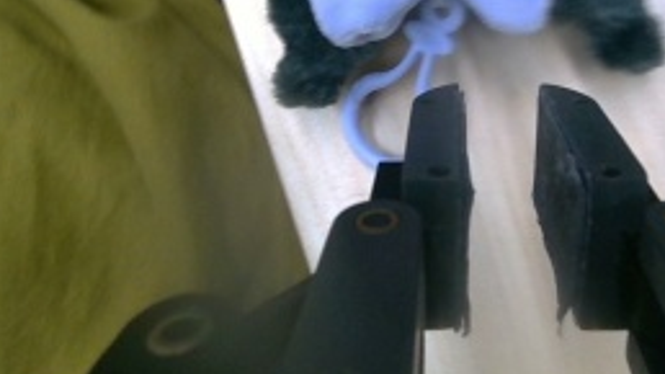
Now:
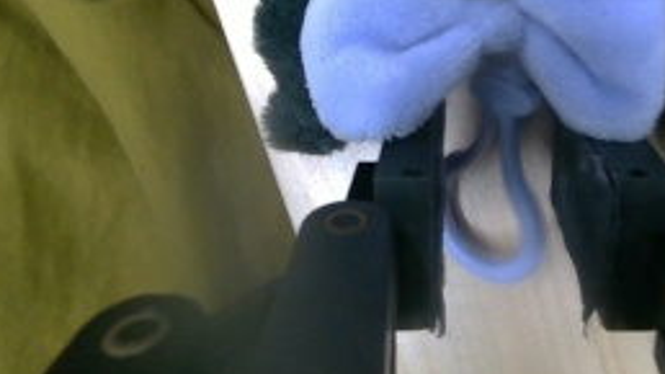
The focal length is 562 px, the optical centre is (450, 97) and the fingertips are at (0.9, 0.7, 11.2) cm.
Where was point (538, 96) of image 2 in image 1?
[465, 10]
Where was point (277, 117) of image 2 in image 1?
[283, 77]
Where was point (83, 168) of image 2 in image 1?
[91, 162]
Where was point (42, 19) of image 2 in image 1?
[68, 32]
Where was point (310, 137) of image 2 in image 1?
[311, 87]
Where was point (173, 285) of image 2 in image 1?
[162, 274]
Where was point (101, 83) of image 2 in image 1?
[114, 84]
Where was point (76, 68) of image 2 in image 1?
[93, 73]
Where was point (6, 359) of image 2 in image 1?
[2, 341]
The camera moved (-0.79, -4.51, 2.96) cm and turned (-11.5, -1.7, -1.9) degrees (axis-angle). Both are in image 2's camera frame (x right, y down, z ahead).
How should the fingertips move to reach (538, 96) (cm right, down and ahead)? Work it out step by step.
Match in image 1: (465, 10)
Lens distortion: small
With the camera's turn undone = (465, 10) rotated by (11.5, 1.7, 1.9) degrees = (488, -110)
Shift in y = -110 − 96 = -206 px
Pixels from centre = -110 − 97 = -207 px
Depth = (focal length × move down − pixels from centre × move ahead) / shift = (562 × (-4.51) − (-207) × 2.96) / (-206) = (-2534.62 − (-612.72)) / (-206) = -1921.9 / (-206) = 9.3 cm
Right of the camera = (x − centre x) × depth / focal length = (538 − 450) × 9.3 / 562 = 1.5 cm
Down from the camera = (y − centre y) × depth / focal length = (96 − 97) × 9.3 / 562 = 0.0 cm
Offset = (right, down, depth) − fingertips = (1.5, 0.0, 9.3) − (0.9, 0.7, 11.2) = (0.6, -0.7, -1.9) cm
Would closing now pinch that exact spot? maybe
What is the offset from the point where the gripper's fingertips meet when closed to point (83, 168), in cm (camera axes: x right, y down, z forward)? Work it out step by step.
Match in image 1: (91, 162)
Lens distortion: small
With the camera's turn undone = (91, 162) rotated by (11.5, 1.7, 1.9) degrees = (114, 37)
Shift in y = 37 − 168 = -131 px
Pixels from centre = 37 − 97 = -60 px
Depth = (focal length × move down − pixels from centre × move ahead) / shift = (562 × (-4.51) − (-60) × 2.96) / (-131) = (-2534.62 − (-177.6)) / (-131) = -2357.02 / (-131) = 18.0 cm
Right of the camera = (x − centre x) × depth / focal length = (83 − 450) × 18.0 / 562 = -11.8 cm
Down from the camera = (y − centre y) × depth / focal length = (168 − 97) × 18.0 / 562 = 2.3 cm
Offset = (right, down, depth) − fingertips = (-11.8, 2.3, 18.0) − (0.9, 0.7, 11.2) = (-12.7, 1.6, 6.8) cm
Would closing now pinch that exact spot? no
